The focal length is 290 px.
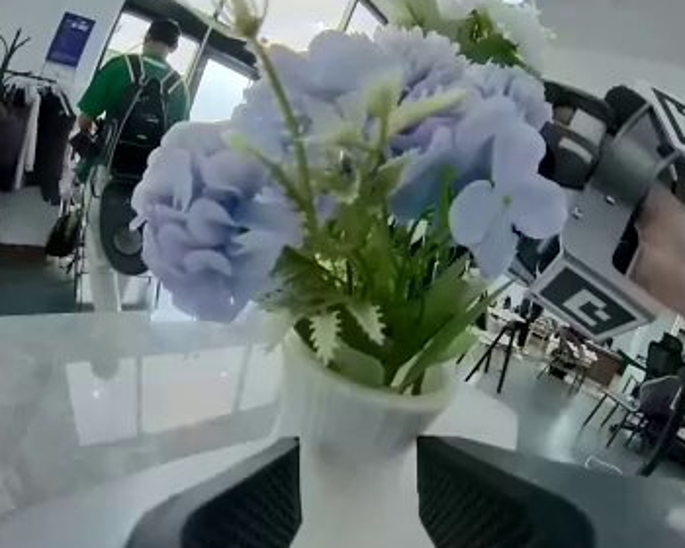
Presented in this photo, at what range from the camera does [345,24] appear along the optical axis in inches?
140.34

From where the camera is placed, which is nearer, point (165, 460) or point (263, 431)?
point (165, 460)

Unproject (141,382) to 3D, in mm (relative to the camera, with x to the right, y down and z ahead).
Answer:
(-287, 150, 361)

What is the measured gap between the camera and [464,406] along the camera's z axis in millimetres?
561

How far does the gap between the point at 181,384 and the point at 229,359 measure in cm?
11.4

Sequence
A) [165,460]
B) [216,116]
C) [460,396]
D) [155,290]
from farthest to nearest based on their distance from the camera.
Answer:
[216,116]
[155,290]
[460,396]
[165,460]

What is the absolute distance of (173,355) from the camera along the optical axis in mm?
448

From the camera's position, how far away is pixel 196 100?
111.35 inches

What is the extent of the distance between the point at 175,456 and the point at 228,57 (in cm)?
378.0

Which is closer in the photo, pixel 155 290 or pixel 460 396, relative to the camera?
pixel 460 396

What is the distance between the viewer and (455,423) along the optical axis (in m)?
0.490

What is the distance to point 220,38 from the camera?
2.635m

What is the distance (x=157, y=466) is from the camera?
24.9cm

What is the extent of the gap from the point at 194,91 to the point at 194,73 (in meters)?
0.188

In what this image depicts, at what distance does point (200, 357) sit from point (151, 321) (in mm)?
148

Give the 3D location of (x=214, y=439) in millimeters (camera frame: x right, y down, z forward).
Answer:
(-159, 200, 316)

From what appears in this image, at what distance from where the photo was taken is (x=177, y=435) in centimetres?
30.0

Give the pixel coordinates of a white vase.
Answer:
(351,462)
